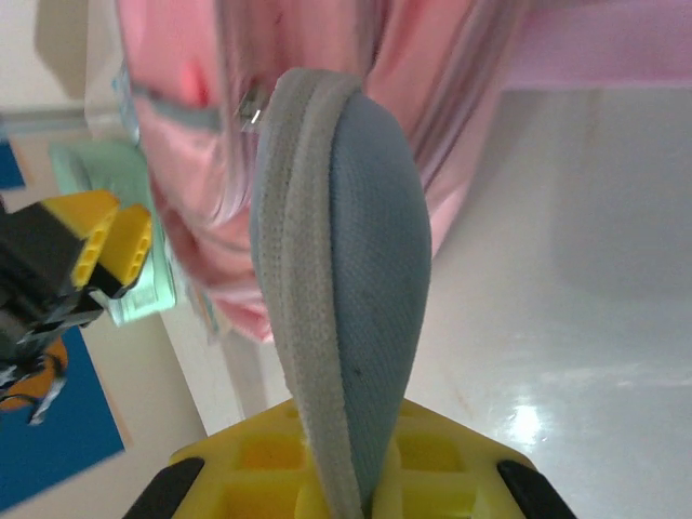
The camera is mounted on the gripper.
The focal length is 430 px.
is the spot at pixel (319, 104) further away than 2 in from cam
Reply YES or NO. YES.
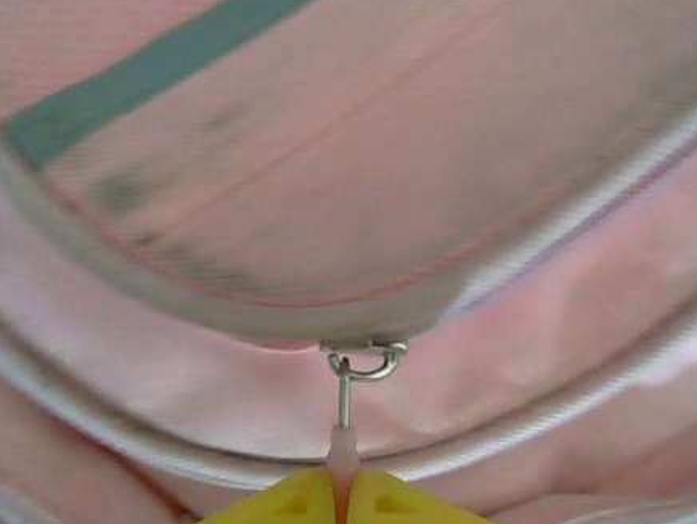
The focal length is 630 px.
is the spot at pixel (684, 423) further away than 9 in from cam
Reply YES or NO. NO.
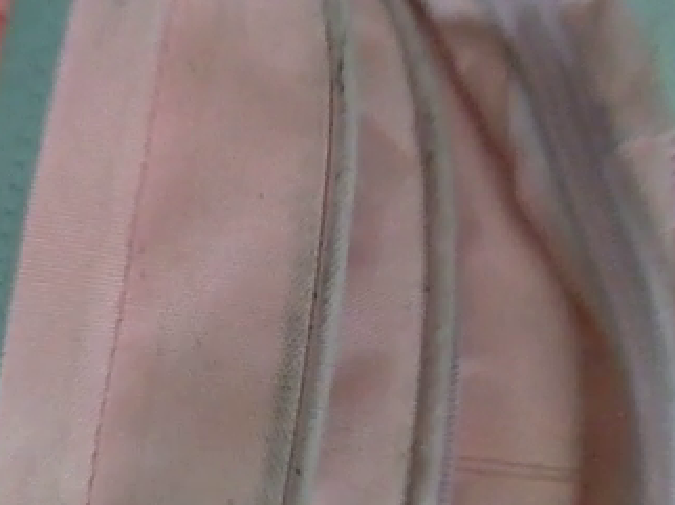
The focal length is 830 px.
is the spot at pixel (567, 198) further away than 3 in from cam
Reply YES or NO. YES.
